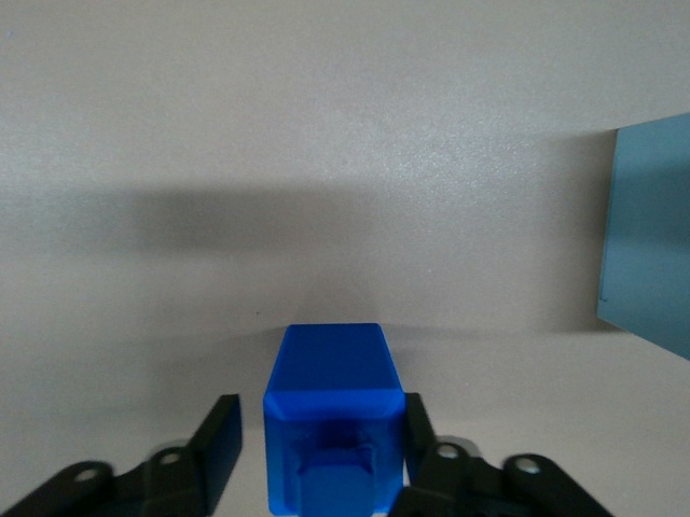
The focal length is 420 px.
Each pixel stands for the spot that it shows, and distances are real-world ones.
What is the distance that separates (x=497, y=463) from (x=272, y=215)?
172mm

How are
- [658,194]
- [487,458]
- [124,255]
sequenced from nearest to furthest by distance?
[658,194] < [124,255] < [487,458]

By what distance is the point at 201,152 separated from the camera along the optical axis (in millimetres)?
184

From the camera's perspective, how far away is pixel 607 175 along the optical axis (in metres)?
0.193

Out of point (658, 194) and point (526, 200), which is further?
point (526, 200)

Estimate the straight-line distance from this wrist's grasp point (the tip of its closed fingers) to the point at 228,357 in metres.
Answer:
0.067

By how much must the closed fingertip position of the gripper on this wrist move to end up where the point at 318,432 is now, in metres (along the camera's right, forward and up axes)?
(0.000, -0.024, -0.002)

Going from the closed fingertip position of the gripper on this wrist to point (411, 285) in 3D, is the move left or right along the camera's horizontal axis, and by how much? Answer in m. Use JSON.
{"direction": "right", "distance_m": 0.039}

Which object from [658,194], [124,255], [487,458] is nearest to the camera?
[658,194]

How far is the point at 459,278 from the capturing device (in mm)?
198

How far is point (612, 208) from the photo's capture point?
0.193 meters

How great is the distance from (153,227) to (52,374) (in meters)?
0.089

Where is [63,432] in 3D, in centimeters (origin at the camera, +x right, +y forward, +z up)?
(-14.2, 20.3, -8.6)

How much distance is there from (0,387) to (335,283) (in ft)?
0.553

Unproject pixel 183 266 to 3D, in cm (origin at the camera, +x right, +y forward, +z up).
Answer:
(-7.7, 19.2, -0.3)

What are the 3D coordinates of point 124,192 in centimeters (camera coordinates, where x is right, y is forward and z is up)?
(-10.1, 18.5, 3.0)

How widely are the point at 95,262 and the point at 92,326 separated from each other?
0.031 metres

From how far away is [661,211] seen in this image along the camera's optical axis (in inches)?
6.44

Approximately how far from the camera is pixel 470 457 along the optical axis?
0.332 ft

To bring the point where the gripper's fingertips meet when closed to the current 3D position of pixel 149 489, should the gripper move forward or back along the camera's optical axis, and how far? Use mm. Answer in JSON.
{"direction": "back", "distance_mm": 63}

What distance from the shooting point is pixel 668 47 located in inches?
7.27

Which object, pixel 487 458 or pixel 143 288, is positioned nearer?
pixel 143 288

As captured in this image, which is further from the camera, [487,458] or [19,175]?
[487,458]

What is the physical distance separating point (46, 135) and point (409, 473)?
0.654 feet

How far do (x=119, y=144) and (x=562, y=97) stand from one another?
19.9cm

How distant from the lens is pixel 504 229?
0.641ft

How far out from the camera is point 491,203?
0.633 feet
